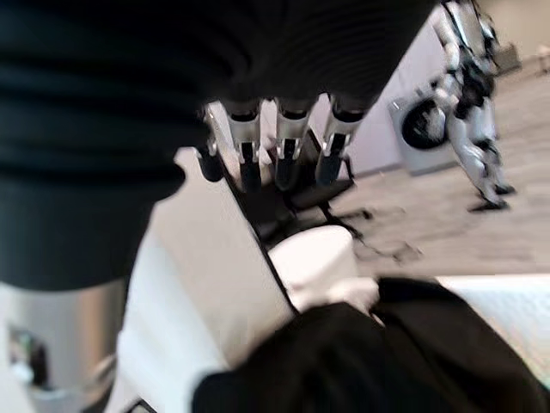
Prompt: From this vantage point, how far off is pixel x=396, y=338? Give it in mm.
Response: ~251 mm.

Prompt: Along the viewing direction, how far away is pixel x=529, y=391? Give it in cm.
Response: ~20.2 cm.

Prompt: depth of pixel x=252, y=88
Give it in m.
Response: ~0.087 m.

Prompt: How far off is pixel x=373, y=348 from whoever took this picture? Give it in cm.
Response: ~23.1 cm.

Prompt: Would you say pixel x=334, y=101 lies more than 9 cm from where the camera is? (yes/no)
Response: Yes.

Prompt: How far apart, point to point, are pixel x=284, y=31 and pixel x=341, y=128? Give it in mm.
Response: ~82 mm.

